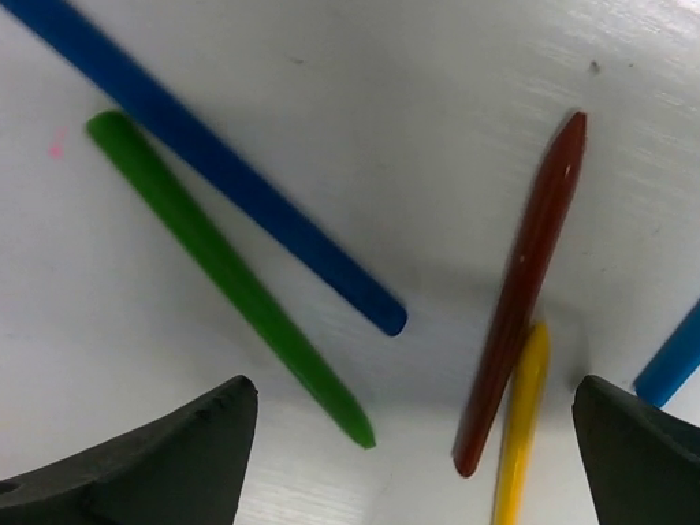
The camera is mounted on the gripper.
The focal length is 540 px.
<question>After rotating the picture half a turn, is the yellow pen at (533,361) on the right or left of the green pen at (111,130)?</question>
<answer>Left.</answer>
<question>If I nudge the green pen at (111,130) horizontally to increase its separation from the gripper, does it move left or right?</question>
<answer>Left.</answer>
